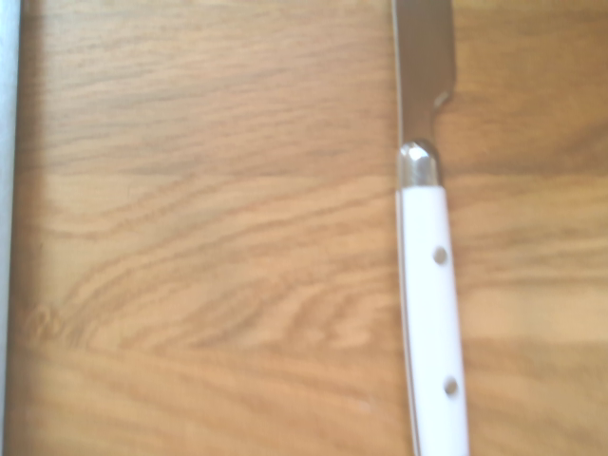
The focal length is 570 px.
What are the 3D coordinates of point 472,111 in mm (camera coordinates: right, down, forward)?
(49, -33, 169)

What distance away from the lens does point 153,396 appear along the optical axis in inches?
6.36

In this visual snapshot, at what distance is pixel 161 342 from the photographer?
163 millimetres

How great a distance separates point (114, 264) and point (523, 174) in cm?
12.0

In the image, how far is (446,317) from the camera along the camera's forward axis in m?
0.154

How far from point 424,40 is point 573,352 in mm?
100

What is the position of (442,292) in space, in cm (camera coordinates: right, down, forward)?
(3.7, 1.9, 15.4)

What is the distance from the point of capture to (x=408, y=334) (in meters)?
0.157

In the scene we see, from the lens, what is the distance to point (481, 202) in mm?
168

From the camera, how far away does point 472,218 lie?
168mm

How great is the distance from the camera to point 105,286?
163 mm

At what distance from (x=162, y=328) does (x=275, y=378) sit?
0.114 ft

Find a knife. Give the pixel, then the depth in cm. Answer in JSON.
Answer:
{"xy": [432, 286], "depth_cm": 15.4}

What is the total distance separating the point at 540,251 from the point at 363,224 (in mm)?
52

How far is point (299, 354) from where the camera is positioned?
16.4 centimetres
